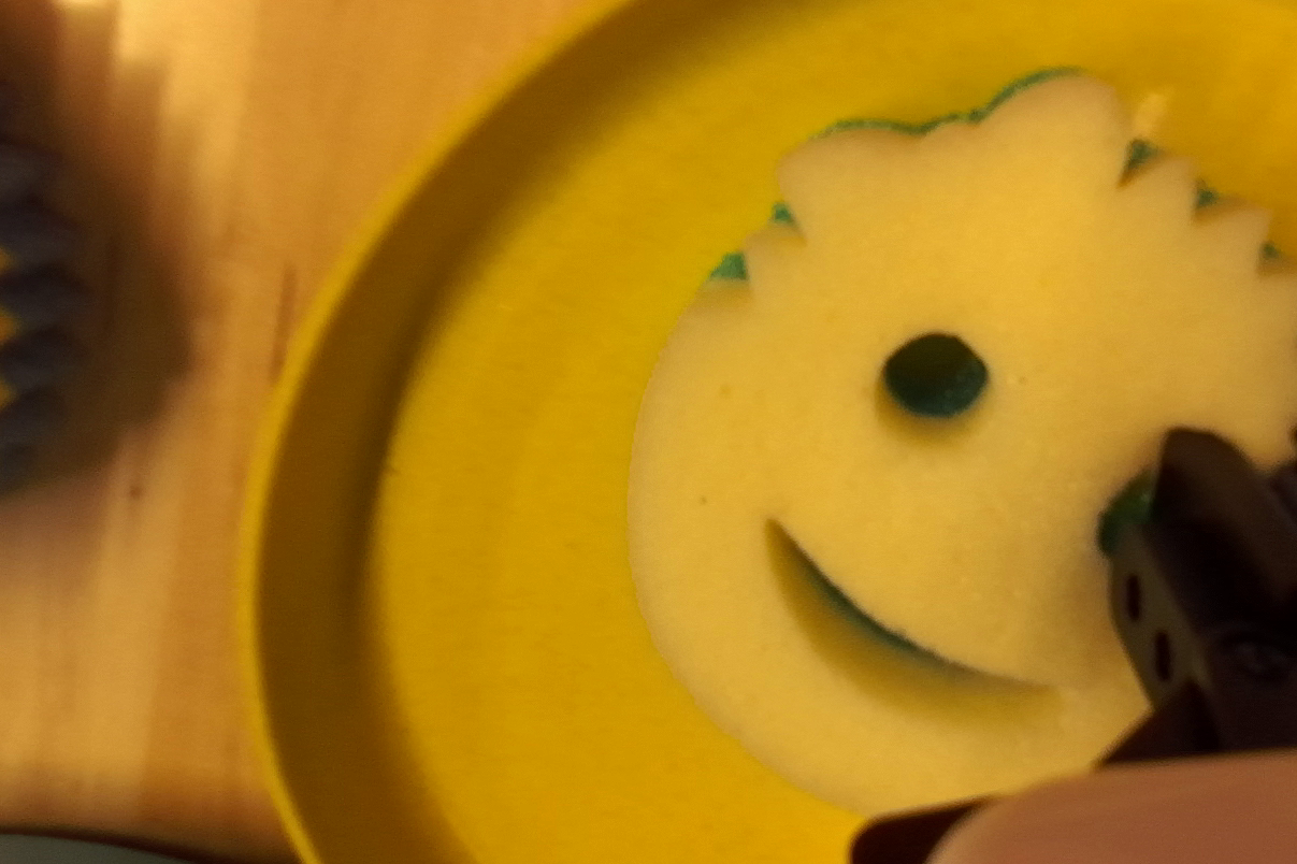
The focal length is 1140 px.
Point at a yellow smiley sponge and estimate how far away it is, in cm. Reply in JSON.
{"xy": [1003, 303], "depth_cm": 14.7}
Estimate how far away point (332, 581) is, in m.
0.191
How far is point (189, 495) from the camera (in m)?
0.195
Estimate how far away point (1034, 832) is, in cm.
7.5
